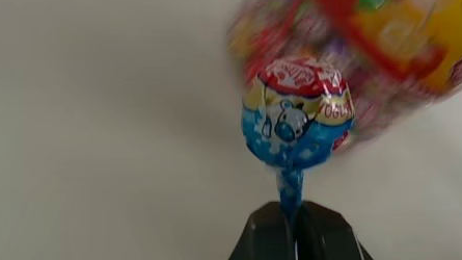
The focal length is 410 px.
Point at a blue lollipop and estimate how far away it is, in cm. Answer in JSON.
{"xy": [298, 112], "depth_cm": 9.2}
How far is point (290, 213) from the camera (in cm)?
9.8
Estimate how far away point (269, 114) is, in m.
0.094
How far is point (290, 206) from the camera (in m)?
0.098
